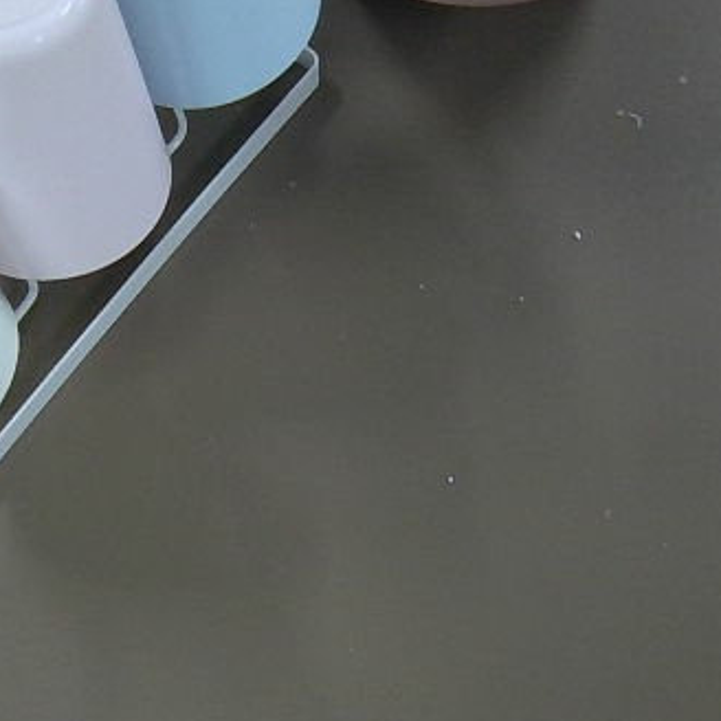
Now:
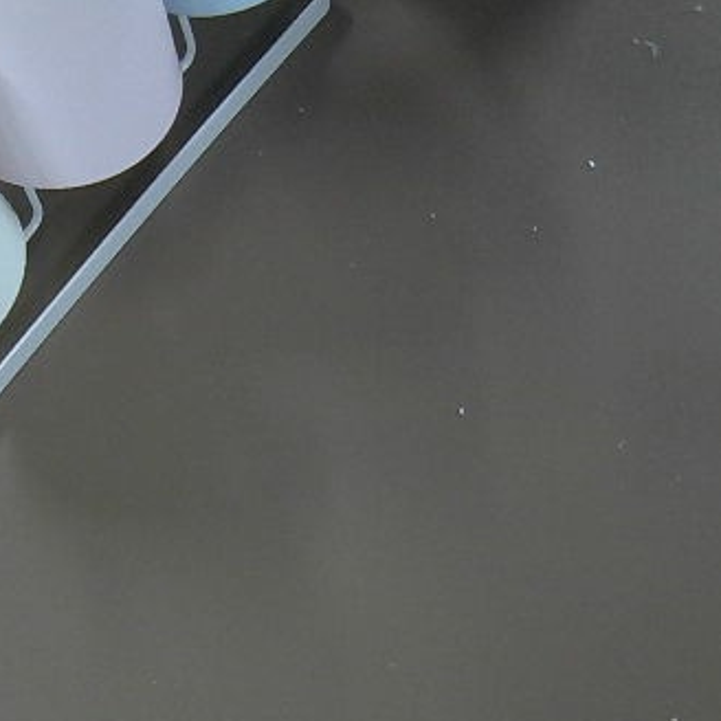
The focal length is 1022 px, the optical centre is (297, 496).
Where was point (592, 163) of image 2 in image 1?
[578, 234]
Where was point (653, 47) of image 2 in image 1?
[638, 117]
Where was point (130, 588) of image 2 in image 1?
[125, 656]
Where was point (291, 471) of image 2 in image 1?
[282, 540]
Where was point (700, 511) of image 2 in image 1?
[685, 578]
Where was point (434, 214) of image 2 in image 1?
[422, 285]
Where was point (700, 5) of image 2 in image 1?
[684, 76]
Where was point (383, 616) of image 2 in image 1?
[373, 684]
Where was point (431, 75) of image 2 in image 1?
[420, 147]
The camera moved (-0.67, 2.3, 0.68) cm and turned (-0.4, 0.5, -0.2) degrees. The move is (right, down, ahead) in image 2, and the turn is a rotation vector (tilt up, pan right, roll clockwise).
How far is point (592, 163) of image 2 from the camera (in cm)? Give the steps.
In image 1: (578, 234)
Lens distortion: small
Without the rotation = (578, 234) rotated by (0.4, -0.5, 0.2) degrees = (570, 228)
Disparity in y = 228 - 163 = 65 px
Pixels from centre = 228 - 496 = -268 px
Depth = (focal length × move down - pixels from centre × move ahead) / disparity = (1022 × 2.3 - (-268) × 0.68) / 65 = (2350.6 - (-182.24)) / 65 = 2532.84 / 65 = 39.0 cm
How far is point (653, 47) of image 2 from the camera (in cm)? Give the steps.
In image 1: (638, 117)
Lens distortion: small
Without the rotation = (638, 117) rotated by (0.4, -0.5, 0.2) degrees = (630, 111)
Disparity in y = 111 - 47 = 64 px
Pixels from centre = 111 - 496 = -385 px
Depth = (focal length × move down - pixels from centre × move ahead) / disparity = (1022 × 2.3 - (-385) × 0.68) / 64 = (2350.6 - (-261.8)) / 64 = 2612.4 / 64 = 40.8 cm
